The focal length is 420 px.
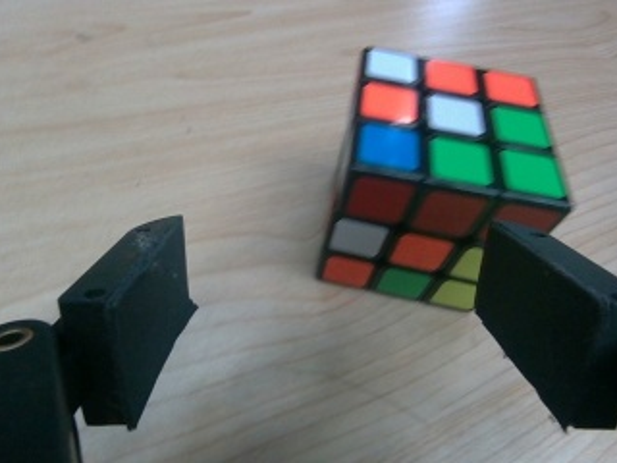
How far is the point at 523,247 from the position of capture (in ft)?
0.27

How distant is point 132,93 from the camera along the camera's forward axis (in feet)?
0.63

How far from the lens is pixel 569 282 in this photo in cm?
7.2

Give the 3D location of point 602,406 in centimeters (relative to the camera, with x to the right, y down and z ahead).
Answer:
(4.8, 2.9, 7.0)

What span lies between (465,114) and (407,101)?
17 mm

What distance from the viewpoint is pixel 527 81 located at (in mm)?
135

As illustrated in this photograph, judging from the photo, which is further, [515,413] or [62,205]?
[62,205]

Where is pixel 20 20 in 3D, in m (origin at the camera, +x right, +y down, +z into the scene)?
(-0.154, -0.113, 0.217)

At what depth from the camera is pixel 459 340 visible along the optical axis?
0.461ft

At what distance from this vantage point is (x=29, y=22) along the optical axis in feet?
0.71

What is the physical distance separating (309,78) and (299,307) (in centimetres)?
12.9

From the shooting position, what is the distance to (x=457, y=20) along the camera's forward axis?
0.27 m

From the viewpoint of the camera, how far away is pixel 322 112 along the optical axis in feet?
0.66

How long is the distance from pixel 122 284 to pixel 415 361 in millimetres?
98

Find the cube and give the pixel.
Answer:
(444, 184)

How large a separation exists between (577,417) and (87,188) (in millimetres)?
164

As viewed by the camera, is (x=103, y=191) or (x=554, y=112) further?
(x=554, y=112)
